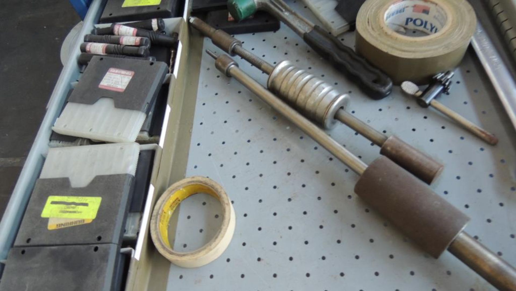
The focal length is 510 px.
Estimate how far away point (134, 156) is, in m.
0.552
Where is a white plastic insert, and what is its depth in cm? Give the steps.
Position in the image: (90, 162)
Opposite edges: (41, 170), (139, 153)
Apparent size = √((139 − 41)² + (170 − 153)²) = 99 px
True size ≈ 10.9 cm
Distance from the camera = focal length × true size ÷ apparent size = 510 × 10.9 ÷ 99 = 56.2 cm
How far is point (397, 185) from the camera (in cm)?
49.0
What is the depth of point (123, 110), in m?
0.586
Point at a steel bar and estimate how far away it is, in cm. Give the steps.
Position in the image: (291, 116)
Opposite edges: (206, 51), (364, 170)
Apparent size = √((364 − 206)² + (170 − 51)²) = 198 px
True size ≈ 22.3 cm
Distance from the camera = focal length × true size ÷ apparent size = 510 × 22.3 ÷ 198 = 57.4 cm
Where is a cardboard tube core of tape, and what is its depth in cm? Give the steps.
Position in the image: (171, 206)
Opposite edges: (186, 266), (196, 176)
Apparent size = √((196 − 186)² + (266 − 176)²) = 91 px
True size ≈ 9.4 cm
Distance from the camera = focal length × true size ÷ apparent size = 510 × 9.4 ÷ 91 = 52.7 cm
